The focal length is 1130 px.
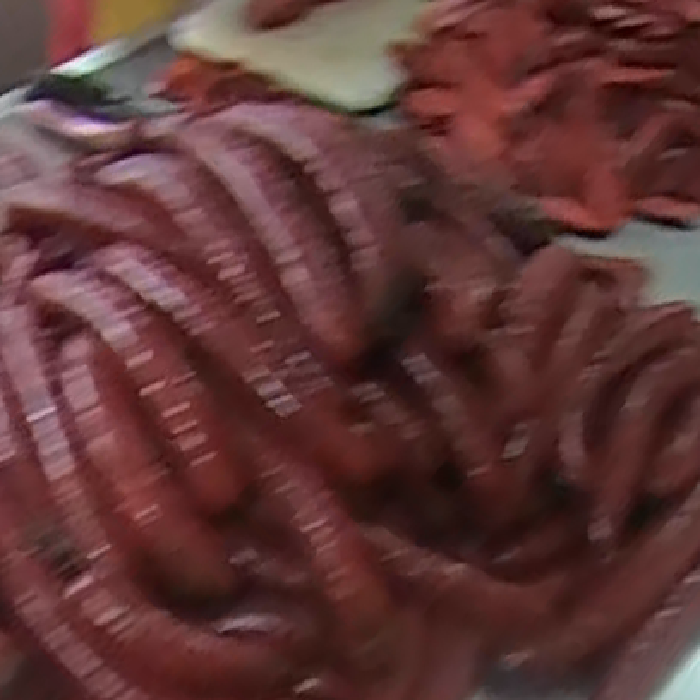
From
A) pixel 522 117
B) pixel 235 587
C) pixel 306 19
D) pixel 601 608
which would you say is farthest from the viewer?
pixel 306 19

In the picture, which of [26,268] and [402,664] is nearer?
[402,664]

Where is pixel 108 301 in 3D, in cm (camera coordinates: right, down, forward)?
(-16.6, -3.4, 77.9)

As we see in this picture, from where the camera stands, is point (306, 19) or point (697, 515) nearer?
point (697, 515)

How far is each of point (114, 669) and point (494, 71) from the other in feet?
2.74

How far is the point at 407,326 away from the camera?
2.572 ft

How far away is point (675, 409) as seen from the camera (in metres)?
0.88

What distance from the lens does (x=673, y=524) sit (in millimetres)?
830

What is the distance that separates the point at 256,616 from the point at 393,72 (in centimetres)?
83.0

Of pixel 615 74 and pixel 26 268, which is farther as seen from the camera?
pixel 615 74

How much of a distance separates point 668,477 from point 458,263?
223 mm

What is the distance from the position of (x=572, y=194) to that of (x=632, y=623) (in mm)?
577

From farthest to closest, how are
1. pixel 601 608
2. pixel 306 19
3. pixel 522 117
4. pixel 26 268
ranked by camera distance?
1. pixel 306 19
2. pixel 522 117
3. pixel 26 268
4. pixel 601 608

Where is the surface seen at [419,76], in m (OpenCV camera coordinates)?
(0.081, -0.317, 1.323)

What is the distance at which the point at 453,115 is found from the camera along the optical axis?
4.066 ft

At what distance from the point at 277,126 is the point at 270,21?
0.67m

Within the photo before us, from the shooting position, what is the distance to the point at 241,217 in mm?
783

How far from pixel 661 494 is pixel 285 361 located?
30.3cm

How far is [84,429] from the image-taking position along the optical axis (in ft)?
2.38

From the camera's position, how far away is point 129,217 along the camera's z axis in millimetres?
829

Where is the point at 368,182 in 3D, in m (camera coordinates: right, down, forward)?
(0.012, -0.116, 0.789)

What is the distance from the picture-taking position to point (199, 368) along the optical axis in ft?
2.38

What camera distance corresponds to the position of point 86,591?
66.6 cm
